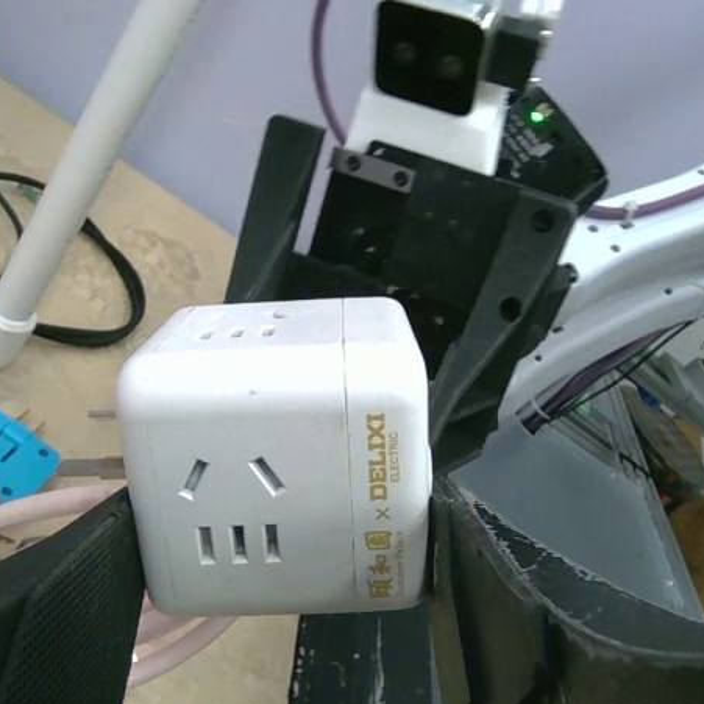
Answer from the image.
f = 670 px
Operator: Can I get the width of the plug at 270,391?
Robot: 2.2 inches.
Operator: In this picture, how far from the camera is the plug at 270,391?
Robot: 4.6 inches.
Operator: How far does the plug at 270,391 sit from the white pipe at 150,39?
Robot: 10.0 inches.
